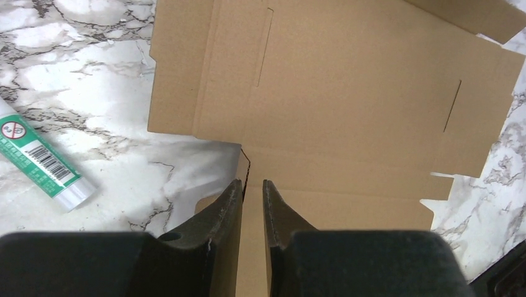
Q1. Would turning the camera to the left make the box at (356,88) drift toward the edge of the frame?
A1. yes

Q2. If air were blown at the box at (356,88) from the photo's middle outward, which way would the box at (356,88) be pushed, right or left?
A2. right

